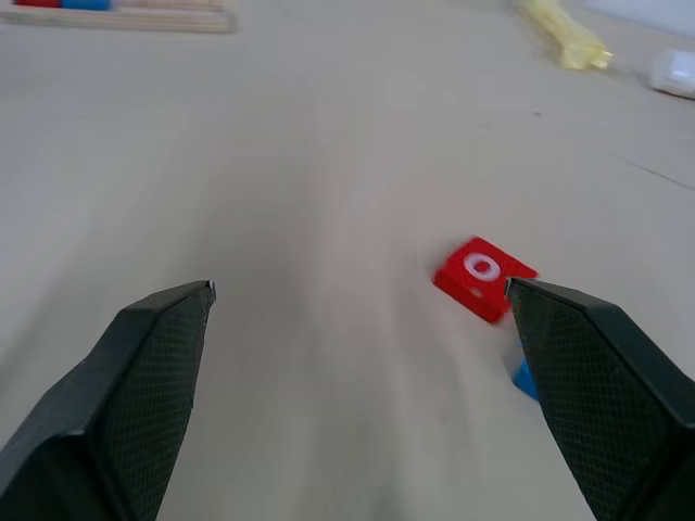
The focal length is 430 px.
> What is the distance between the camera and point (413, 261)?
Roughly 0.190m.
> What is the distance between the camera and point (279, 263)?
Roughly 0.179m.
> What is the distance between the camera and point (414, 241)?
Roughly 0.199m.
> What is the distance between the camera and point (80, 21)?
Roughly 0.331m.
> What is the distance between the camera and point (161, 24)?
Roughly 0.346m.
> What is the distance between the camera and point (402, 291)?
Roughly 0.176m.
